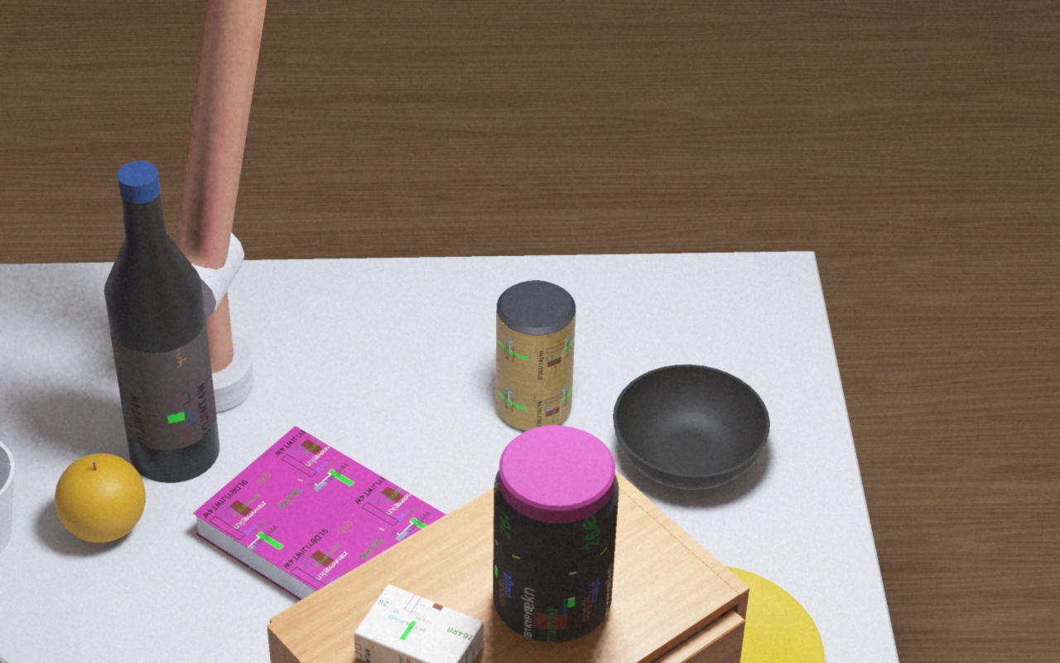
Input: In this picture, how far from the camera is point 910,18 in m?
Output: 3.8 meters
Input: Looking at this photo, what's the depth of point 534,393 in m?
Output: 1.9 meters
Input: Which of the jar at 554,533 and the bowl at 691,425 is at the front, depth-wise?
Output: the jar
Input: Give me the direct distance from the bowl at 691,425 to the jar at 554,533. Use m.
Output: 0.6 meters
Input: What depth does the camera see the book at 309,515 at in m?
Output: 1.8 meters
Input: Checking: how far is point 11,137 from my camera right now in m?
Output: 3.5 meters
